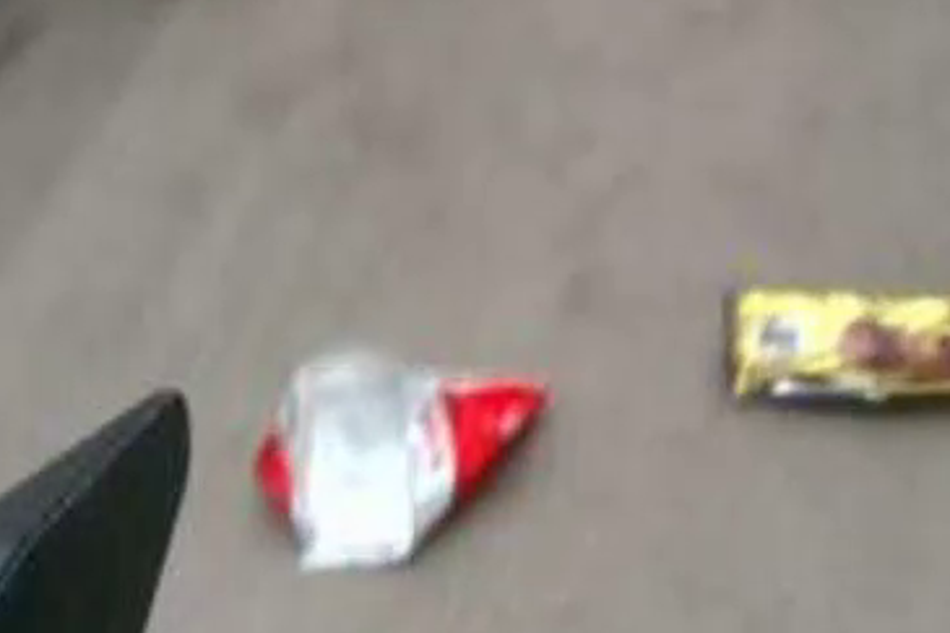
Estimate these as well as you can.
Roughly how far is the gold-brown bar wrapper seen at (797, 345) from the red-and-white wrapper seen at (370, 454) in the actual scene? In centimetres, please. Roughly 23.9 centimeters in a straight line.
What is the longest dimension of the red-and-white wrapper seen at (370, 454)? In centimetres, please. That's around 12.4 centimeters.
From the camera, how far is the gold-brown bar wrapper seen at (797, 345)? In centimetres, please. 71.8 centimeters from the camera.
The red-and-white wrapper seen at (370, 454) — depth? In centimetres, please. 69.1 centimeters from the camera.
